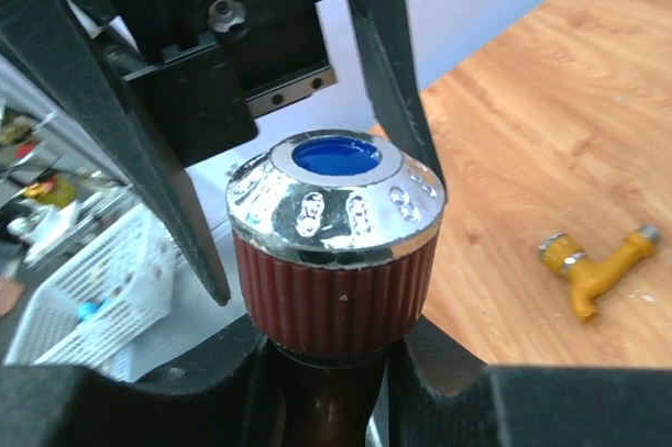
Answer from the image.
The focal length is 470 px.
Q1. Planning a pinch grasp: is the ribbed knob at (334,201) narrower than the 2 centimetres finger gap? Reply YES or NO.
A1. NO

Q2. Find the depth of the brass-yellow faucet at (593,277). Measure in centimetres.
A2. 43.6 centimetres

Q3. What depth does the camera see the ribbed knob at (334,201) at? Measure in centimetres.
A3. 7.6 centimetres

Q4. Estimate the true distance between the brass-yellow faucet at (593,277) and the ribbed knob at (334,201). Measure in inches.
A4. 16.7 inches

